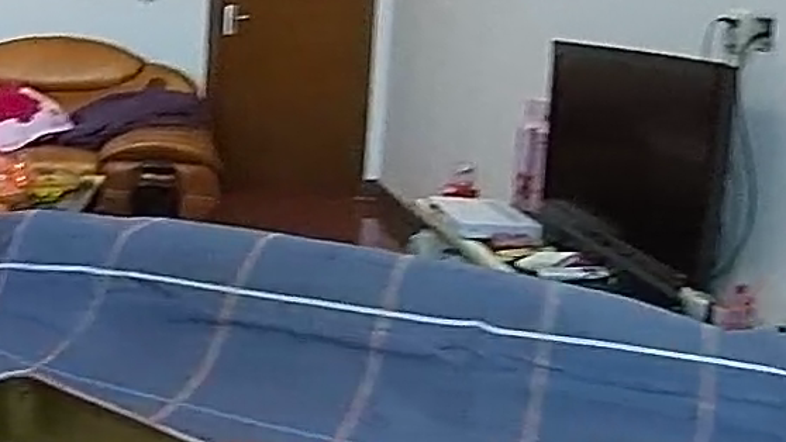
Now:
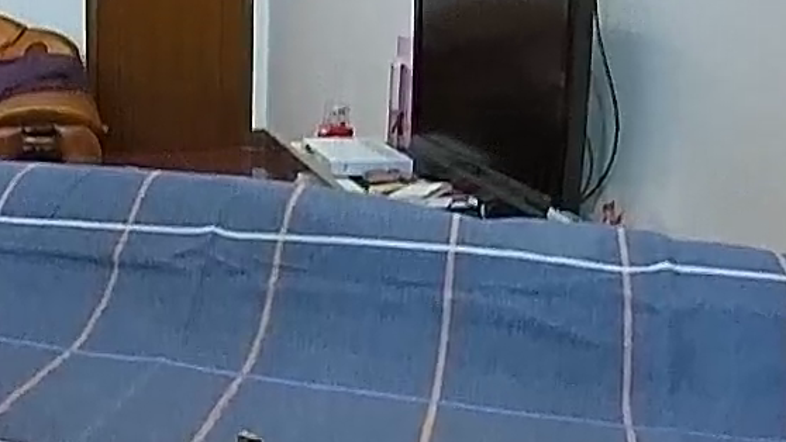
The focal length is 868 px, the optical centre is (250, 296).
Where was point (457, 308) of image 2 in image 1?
[714, 420]
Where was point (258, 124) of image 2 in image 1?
[371, 175]
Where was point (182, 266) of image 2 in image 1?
[448, 359]
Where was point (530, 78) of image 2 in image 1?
[661, 150]
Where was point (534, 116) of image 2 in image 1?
[665, 189]
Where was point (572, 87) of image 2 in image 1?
[712, 164]
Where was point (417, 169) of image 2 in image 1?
[546, 236]
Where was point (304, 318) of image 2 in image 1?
[563, 420]
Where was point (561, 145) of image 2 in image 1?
[696, 222]
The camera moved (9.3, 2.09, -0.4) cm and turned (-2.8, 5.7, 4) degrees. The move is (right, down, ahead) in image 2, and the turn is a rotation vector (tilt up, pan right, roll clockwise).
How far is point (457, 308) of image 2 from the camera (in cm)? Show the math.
In image 1: (714, 420)
Lens distortion: too large to triangulate
Depth by eye ~ 41.1 cm
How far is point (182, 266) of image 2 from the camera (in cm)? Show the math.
In image 1: (448, 359)
Lens distortion: small
Without the rotation = (448, 359) rotated by (2.8, -5.7, -4) degrees = (361, 305)
Parallax in x = 361 - 182 = 179 px
Pixels from centre = 361 - 250 = 111 px
Depth = (focal length * move right - pixels from centre * move ahead) / parallax = (868 * 9.3 - 111 * (-0.4)) / 179 = (8072.4 - (-44.4)) / 179 = 8116.8 / 179 = 45.3 cm
